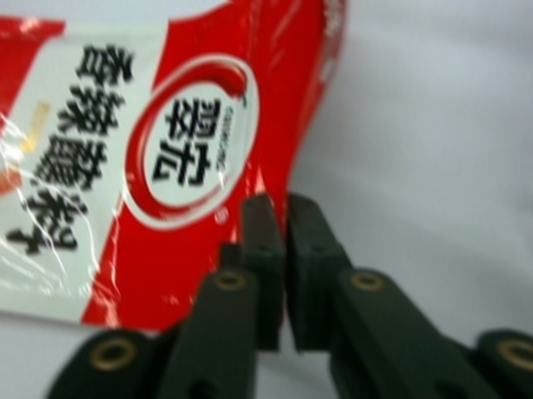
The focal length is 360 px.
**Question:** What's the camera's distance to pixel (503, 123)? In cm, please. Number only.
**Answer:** 14.7

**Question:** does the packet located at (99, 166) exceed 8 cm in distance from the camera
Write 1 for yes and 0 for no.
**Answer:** 1

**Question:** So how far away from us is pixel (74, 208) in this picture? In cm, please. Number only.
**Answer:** 14.0

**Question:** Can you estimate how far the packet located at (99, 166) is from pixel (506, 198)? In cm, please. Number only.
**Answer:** 15.8

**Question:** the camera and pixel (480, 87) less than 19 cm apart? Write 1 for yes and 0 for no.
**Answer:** 1

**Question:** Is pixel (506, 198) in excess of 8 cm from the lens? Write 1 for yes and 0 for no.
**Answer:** 1

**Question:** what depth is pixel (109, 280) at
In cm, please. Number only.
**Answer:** 12.7

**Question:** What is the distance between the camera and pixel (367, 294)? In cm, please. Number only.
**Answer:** 6.7

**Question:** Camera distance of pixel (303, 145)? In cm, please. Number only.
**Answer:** 15.0

